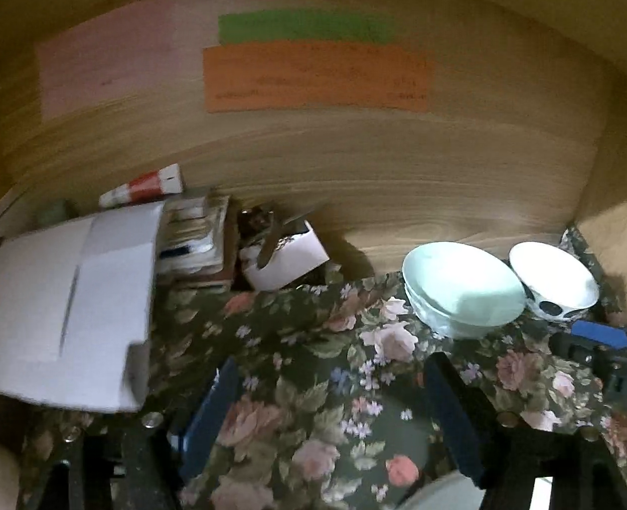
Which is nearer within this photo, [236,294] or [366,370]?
[236,294]

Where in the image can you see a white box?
[65,305]

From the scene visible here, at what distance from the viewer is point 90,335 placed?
143 mm

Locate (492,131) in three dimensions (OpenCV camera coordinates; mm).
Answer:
(198, -143, 284)

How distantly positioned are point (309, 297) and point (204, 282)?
0.298 ft

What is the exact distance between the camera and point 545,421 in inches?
7.93

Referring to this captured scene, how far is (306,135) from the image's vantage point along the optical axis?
0.273 m

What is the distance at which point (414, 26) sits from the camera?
0.697 ft

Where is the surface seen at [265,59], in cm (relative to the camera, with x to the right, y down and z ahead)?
(-4.3, -16.7, 22.3)

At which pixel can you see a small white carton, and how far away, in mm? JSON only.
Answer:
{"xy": [286, 255], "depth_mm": 262}

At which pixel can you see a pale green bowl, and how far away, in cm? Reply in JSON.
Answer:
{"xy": [464, 287], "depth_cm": 35.3}

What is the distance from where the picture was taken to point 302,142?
0.277 metres

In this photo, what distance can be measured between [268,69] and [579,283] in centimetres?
46.6

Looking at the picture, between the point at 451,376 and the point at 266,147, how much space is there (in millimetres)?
250

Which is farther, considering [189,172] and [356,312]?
[356,312]

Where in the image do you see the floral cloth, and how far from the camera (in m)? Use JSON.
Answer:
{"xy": [311, 355], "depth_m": 0.280}

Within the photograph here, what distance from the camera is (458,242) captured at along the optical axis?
1.244 ft

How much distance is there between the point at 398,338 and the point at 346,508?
175 millimetres

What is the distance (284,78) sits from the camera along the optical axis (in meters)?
0.237

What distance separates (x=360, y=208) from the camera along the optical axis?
0.330 metres

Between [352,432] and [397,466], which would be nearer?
[397,466]
